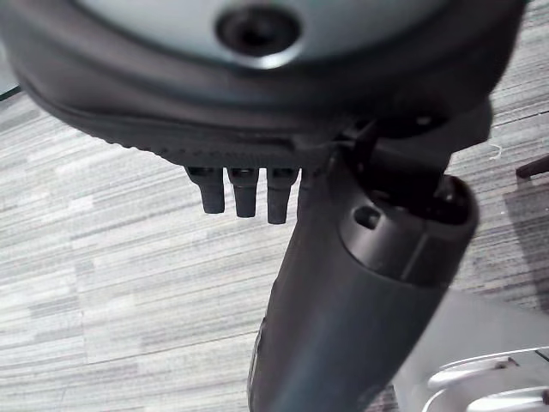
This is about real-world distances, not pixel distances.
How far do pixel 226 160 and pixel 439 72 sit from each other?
58mm

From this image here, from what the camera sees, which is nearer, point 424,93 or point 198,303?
point 424,93

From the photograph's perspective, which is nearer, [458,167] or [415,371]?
[415,371]

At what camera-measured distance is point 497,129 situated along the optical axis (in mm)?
519

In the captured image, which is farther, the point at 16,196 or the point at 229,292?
the point at 16,196

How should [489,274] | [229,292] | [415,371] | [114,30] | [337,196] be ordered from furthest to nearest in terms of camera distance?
[229,292]
[489,274]
[415,371]
[337,196]
[114,30]

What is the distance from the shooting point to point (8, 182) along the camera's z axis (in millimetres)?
799

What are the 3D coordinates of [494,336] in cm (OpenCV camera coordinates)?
(13.1, 7.2, 15.0)

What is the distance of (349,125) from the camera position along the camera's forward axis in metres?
0.056

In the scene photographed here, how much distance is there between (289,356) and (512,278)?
0.611 metres

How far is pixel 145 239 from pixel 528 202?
0.870 meters

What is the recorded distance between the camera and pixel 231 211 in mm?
655

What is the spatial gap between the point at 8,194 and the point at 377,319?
1126mm

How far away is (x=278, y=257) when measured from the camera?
24.53 inches

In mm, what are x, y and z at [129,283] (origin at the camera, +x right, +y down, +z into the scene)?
(-383, 183, 688)

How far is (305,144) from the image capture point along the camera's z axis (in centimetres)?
6.4

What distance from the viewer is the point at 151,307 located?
0.671 meters

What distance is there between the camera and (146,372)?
0.656 meters

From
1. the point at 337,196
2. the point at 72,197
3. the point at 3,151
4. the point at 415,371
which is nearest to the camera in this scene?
the point at 337,196

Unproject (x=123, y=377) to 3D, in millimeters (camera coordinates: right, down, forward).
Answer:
(-390, 420, 667)

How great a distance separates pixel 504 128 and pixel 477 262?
278 millimetres

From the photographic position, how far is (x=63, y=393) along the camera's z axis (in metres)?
0.696

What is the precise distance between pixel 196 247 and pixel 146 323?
0.777ft
